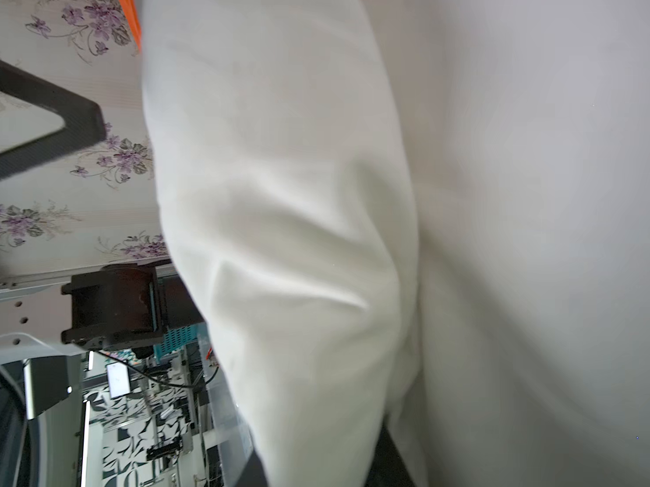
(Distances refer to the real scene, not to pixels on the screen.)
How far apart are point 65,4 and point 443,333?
596 mm

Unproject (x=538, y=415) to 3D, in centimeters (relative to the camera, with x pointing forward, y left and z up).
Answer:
(5.7, -4.0, -3.0)

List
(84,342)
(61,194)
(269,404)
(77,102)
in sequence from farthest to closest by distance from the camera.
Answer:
(61,194)
(84,342)
(77,102)
(269,404)

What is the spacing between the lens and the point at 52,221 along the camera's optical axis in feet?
1.813

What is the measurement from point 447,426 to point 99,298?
363 millimetres

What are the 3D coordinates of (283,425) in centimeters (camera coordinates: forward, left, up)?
(6.0, 0.9, -3.5)

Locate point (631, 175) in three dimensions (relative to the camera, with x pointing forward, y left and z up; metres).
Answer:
(0.039, -0.039, 0.008)

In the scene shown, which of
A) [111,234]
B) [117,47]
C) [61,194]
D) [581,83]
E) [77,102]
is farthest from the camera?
[111,234]

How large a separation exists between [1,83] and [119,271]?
266 millimetres

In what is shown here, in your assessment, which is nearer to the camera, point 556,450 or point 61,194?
point 556,450

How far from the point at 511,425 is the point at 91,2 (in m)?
0.609

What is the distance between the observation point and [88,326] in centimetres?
30.1

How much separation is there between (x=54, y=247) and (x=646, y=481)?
0.805 m

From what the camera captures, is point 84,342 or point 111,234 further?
point 111,234

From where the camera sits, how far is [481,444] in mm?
69

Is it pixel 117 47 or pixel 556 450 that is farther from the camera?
pixel 117 47

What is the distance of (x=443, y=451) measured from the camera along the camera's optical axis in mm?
79

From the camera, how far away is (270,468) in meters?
0.060

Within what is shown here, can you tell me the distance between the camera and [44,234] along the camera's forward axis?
55.9cm

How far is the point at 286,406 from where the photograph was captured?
0.200 ft

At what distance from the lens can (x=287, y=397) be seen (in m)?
0.061

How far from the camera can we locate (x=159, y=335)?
1.128ft
